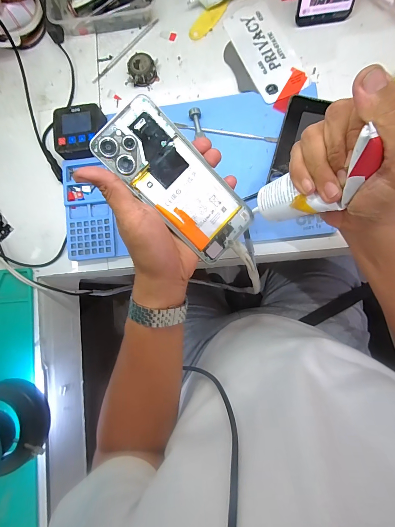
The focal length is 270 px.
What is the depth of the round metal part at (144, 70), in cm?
41.6
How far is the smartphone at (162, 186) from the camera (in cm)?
27.6
